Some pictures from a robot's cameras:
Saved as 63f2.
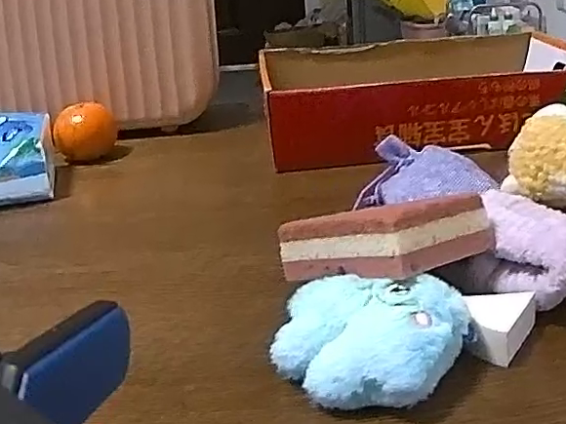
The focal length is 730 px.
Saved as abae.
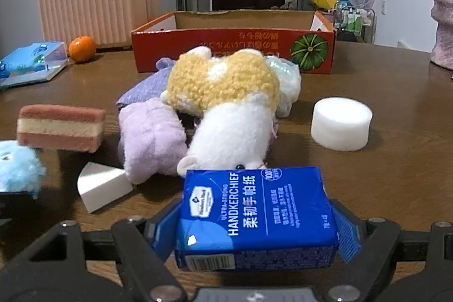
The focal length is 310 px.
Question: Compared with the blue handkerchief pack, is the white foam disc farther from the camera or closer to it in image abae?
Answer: farther

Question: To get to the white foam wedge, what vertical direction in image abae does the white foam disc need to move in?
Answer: down

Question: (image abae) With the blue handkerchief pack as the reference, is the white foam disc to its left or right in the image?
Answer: right

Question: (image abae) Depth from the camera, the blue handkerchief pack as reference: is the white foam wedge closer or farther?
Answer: farther

